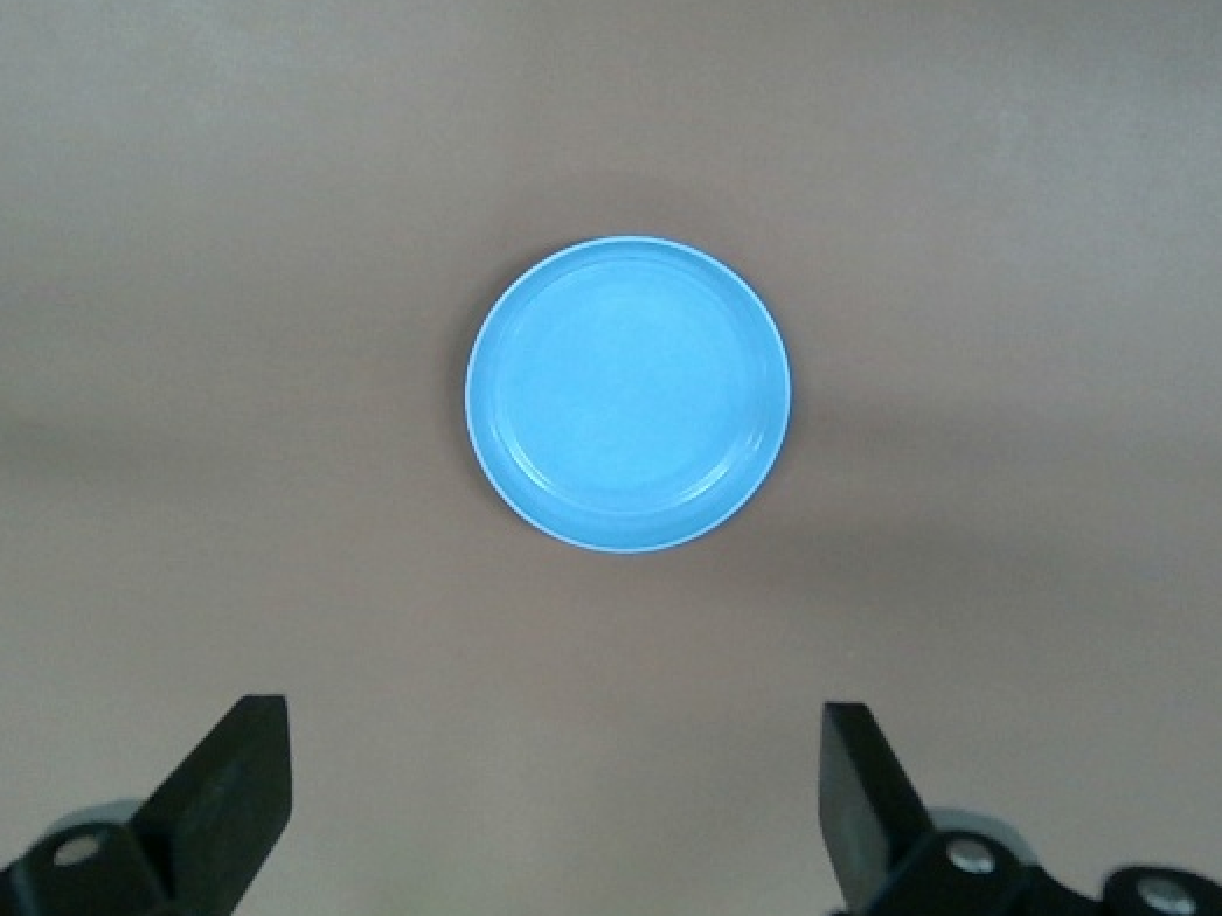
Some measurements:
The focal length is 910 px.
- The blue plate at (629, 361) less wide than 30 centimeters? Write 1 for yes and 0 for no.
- 1
